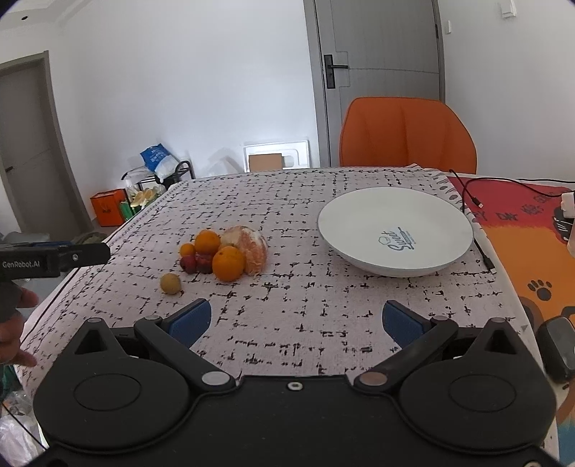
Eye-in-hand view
**Quick one: depth of the point at column 142, row 190?
A: 189 cm
B: 409 cm
C: 88 cm
D: 883 cm**
A

**The point at column 180, row 158 or the point at column 403, row 205: which one is nearer the camera?
A: the point at column 180, row 158
B: the point at column 403, row 205**
B

**Roughly how far is the point at column 133, row 185 from the point at column 180, row 158 in the actual scene?
A: 46 cm
B: 71 cm**
A

**Depth estimate for the point at column 289, row 74, please.
A: 143 cm
B: 307 cm
C: 66 cm
D: 31 cm**
A

**Give me the depth of the point at column 94, row 130.
A: 444 cm
B: 177 cm
C: 281 cm**
B

**what depth is the point at column 120, row 207 at
A: 368 cm
B: 192 cm**
B

**How far does the point at column 133, row 185 lie from the point of view of this shot?
A: 108 cm
B: 182 cm
C: 64 cm**
B

